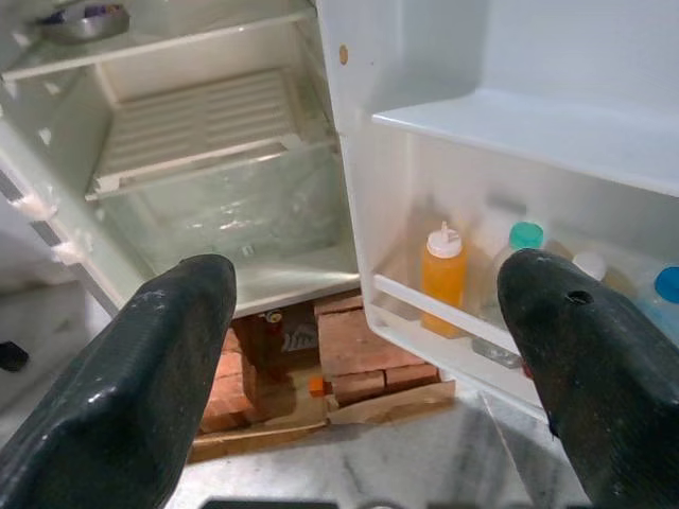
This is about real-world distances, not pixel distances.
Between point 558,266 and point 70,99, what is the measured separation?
0.775m

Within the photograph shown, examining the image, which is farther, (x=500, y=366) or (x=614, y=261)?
(x=500, y=366)

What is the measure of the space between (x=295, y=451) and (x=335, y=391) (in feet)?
0.494

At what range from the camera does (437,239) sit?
1.612 ft

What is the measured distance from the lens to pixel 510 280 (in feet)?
0.313

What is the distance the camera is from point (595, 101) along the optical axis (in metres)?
0.318

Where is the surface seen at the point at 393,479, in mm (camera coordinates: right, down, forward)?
(88, 388, 739)

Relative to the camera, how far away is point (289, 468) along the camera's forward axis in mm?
776

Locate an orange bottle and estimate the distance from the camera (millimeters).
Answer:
(442,278), 504 millimeters

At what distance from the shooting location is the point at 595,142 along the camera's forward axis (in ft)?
1.009

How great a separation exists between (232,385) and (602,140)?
2.193 feet

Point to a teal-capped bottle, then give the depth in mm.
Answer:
(519, 240), 416 mm

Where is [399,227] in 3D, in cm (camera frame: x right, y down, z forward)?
(6.8, -3.0, 51.0)

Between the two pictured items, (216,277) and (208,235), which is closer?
(216,277)

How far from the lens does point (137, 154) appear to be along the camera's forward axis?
0.680 meters

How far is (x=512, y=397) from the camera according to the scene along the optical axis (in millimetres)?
512

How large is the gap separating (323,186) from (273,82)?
0.788 feet

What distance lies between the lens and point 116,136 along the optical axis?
73.2 centimetres

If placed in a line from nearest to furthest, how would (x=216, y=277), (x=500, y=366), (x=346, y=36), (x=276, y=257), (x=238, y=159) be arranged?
1. (x=216, y=277)
2. (x=346, y=36)
3. (x=500, y=366)
4. (x=238, y=159)
5. (x=276, y=257)
